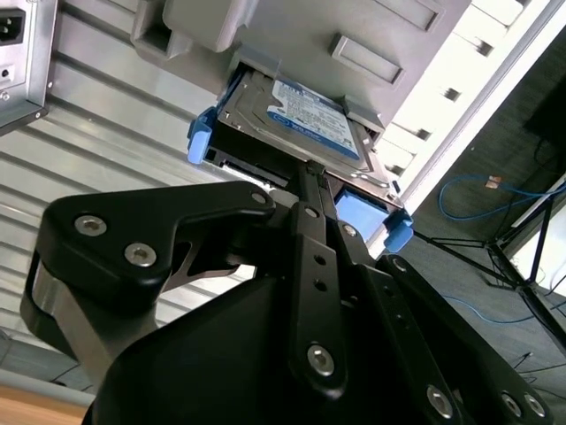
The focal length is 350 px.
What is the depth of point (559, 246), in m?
1.190
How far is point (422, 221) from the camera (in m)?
1.320
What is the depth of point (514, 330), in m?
1.585
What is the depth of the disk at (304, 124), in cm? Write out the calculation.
True span ≈ 9.5 cm
Opposite edges: (235, 90), (378, 161)
Span in pixels = √((378 − 235)² + (161 − 90)²) = 160 px
Distance = focal length × true span / span in pixels = 350 × 9.5 / 160 = 20.8 cm
